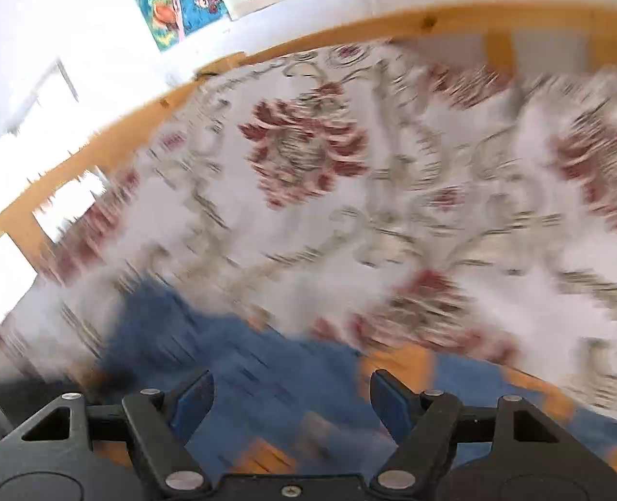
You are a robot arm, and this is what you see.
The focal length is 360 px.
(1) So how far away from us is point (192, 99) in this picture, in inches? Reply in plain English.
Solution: From the viewpoint of this photo, point (192, 99) is 19.6in away.
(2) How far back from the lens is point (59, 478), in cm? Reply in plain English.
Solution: Point (59, 478) has a depth from the camera of 4.1cm.
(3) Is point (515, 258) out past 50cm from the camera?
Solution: no
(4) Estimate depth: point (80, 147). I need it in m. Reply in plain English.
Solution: Seen from the camera, point (80, 147) lies at a depth of 0.465m.
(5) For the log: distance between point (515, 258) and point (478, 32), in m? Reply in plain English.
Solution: Taking depth into account, point (515, 258) and point (478, 32) are 0.410m apart.
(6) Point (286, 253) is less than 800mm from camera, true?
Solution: yes
